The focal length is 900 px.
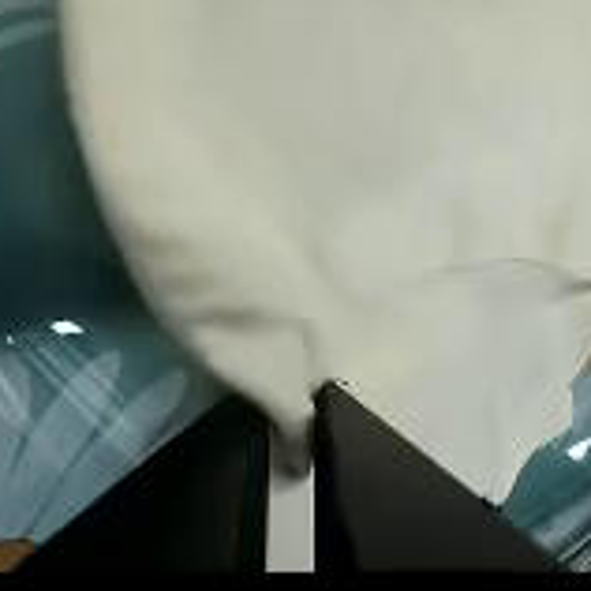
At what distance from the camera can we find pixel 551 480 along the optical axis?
0.452 metres

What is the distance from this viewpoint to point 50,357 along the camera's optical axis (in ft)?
0.518

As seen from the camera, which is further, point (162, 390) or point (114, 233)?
point (162, 390)

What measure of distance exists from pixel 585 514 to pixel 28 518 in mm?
448

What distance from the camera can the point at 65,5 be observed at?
0.409 ft

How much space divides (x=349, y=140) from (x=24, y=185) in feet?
0.244

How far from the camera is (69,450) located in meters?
0.174

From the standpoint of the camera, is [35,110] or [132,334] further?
[132,334]

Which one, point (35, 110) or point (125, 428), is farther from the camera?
point (125, 428)

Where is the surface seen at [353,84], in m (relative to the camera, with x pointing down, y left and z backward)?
(-0.042, -0.012, -0.178)

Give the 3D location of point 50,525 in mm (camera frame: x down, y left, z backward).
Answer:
(46, 49, -180)

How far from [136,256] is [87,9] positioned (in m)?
0.046

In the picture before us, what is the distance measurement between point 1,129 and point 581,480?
441mm

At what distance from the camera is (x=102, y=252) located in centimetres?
15.4

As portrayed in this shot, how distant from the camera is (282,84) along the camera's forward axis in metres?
0.165

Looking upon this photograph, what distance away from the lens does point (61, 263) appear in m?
0.149

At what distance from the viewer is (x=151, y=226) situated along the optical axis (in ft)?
0.508

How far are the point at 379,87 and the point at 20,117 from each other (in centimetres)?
8.1

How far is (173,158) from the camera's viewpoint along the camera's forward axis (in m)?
0.153

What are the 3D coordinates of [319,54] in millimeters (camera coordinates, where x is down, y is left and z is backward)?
(-45, -5, -167)

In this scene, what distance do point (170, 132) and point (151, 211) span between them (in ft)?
0.045
